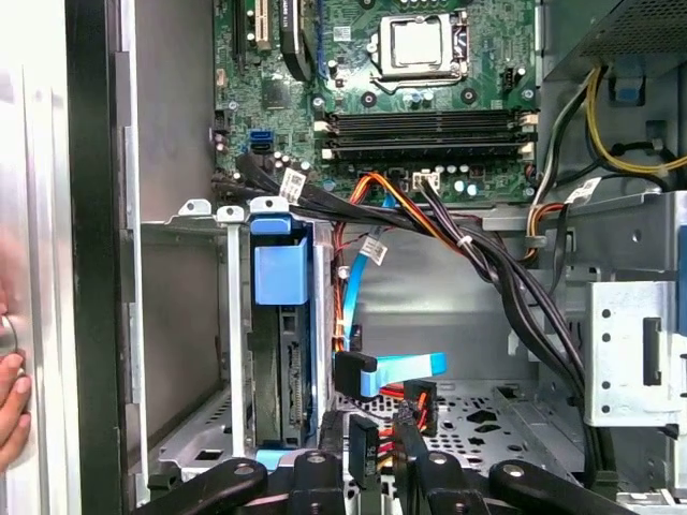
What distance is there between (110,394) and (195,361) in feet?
0.370

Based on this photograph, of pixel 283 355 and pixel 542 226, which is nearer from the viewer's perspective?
pixel 283 355

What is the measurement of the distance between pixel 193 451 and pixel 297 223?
123 mm

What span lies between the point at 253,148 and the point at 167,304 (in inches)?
5.40

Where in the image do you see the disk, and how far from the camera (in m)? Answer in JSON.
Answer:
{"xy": [281, 370], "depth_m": 0.195}

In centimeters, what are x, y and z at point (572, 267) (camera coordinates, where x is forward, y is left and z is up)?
(29.8, -16.2, -0.4)

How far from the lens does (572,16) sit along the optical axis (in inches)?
10.77

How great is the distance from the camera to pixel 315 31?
293 millimetres

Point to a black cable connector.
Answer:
(362, 442)

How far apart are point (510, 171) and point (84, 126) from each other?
0.897 ft

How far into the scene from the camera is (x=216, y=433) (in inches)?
8.94

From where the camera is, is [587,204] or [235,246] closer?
[235,246]

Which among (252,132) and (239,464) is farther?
(252,132)

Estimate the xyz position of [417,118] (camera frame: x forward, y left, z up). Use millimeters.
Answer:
(313, -54, 106)

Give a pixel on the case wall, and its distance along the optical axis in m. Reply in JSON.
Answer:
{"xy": [91, 269], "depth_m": 0.178}

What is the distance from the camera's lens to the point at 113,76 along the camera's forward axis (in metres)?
0.178

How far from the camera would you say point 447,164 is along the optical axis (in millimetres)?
316

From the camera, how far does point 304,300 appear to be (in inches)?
7.64

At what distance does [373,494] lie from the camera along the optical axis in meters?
0.177

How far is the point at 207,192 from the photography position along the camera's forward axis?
0.316 metres
